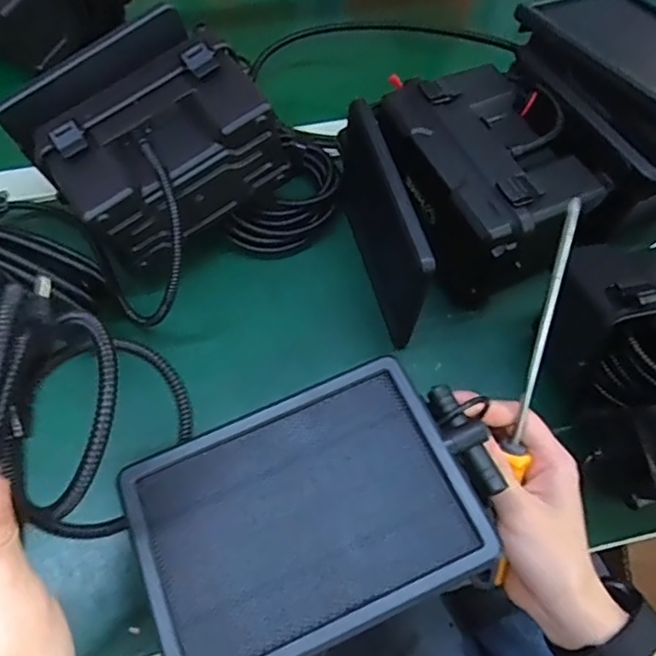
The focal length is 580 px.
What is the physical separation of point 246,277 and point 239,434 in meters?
0.23

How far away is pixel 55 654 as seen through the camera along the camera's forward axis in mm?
220

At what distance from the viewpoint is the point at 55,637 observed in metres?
0.22

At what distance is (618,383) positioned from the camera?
1.338ft

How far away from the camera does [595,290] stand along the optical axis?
392mm

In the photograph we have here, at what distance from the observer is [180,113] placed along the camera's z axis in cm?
43.7

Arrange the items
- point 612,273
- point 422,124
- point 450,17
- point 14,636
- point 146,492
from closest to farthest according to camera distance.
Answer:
1. point 14,636
2. point 146,492
3. point 612,273
4. point 422,124
5. point 450,17

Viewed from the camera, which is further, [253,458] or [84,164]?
[84,164]

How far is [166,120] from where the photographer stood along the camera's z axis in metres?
0.44

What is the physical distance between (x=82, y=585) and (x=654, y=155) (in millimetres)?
515

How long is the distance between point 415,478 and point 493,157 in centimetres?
26.7

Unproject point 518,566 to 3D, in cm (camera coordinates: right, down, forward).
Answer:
(10.8, 13.6, 33.0)

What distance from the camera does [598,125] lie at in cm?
45.9

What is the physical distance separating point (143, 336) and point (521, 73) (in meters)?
0.40

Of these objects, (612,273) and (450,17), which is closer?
(612,273)

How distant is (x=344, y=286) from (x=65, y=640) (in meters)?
0.35

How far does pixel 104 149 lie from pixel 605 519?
0.46 meters

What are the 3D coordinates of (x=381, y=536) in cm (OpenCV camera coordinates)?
(2.6, 10.3, 28.5)

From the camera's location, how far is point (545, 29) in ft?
1.54

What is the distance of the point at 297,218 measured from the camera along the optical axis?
508 millimetres

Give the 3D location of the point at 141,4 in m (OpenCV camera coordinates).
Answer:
(-0.332, -0.574, 1.019)

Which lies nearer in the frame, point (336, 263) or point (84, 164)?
point (84, 164)

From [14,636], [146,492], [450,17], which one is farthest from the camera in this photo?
[450,17]
